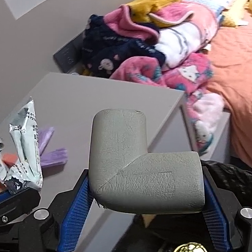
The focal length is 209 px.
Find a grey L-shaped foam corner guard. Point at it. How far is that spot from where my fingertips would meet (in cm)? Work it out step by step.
Where the fingertips would meet: pixel (147, 178), depth ≈ 12.9 cm
Grey L-shaped foam corner guard: pixel (142, 164), depth ≈ 10.2 cm
Ahead = object depth - fingertip depth = 10.2 - 12.9 = -2.7 cm
Right of the fingertips ≈ -0.3 cm
Down from the fingertips ≈ -1.5 cm
Straight-line distance = √(ahead² + right² + down²) = √((-2.7)² + (-0.3)² + (-1.5)²) = 3.1 cm
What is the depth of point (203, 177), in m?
0.096
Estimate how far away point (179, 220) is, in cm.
42.5
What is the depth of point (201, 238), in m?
0.425
